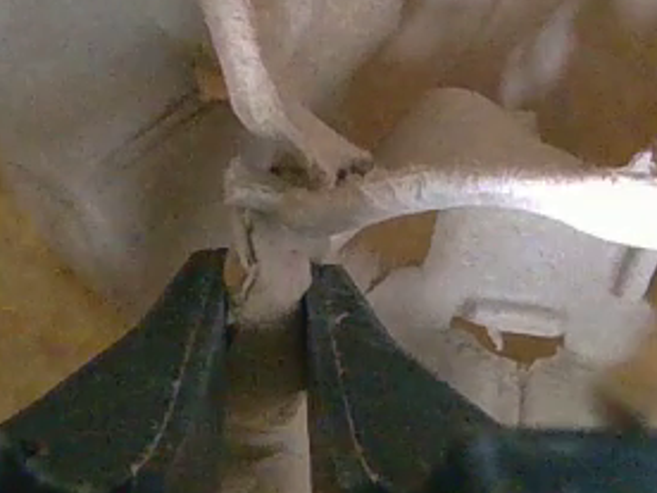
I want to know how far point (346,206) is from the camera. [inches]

5.0 in

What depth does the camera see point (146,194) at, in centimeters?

18.1 cm

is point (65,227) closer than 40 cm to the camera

Yes

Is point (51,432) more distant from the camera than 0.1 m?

No

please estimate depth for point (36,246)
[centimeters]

18.6 cm

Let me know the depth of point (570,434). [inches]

1.4 in

